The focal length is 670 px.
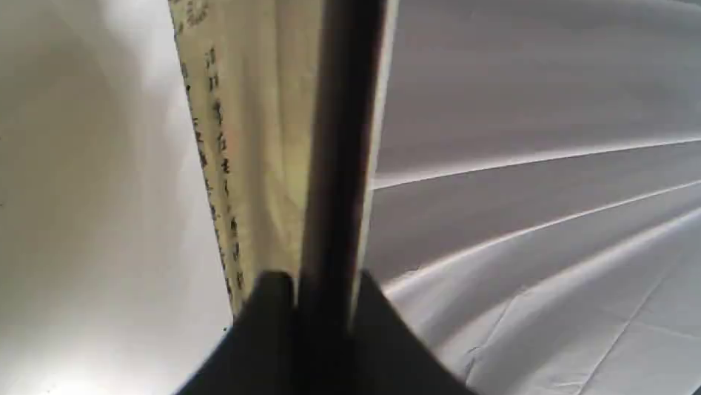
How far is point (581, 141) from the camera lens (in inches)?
56.58

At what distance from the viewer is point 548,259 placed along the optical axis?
5.399ft

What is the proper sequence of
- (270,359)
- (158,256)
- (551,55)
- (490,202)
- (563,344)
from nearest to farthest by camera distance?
(270,359), (158,256), (551,55), (490,202), (563,344)

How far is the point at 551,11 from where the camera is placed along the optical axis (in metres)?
1.274

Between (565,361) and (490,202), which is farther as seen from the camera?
(565,361)

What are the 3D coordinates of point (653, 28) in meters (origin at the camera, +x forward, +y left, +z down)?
(1.282, -0.562, -0.316)

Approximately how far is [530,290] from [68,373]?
1458 millimetres

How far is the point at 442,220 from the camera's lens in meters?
1.592

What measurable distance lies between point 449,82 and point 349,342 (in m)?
1.316

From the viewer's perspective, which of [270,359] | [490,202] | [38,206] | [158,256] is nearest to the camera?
[270,359]

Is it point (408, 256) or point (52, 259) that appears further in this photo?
point (408, 256)

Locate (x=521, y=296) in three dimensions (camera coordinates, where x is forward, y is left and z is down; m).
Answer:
(1.735, -0.427, 0.248)

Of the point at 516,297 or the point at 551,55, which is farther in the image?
the point at 516,297

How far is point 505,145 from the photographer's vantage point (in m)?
1.450

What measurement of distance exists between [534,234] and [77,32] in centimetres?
141.1

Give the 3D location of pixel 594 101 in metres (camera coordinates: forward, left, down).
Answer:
(1.380, -0.488, -0.193)

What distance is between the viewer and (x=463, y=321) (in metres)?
1.810

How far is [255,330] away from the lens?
9.4cm

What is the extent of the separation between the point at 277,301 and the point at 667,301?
71.79 inches

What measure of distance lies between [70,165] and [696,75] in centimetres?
130.0

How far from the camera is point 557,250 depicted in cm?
162.7

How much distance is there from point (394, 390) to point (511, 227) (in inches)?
61.21

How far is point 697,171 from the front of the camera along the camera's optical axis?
1.471 m
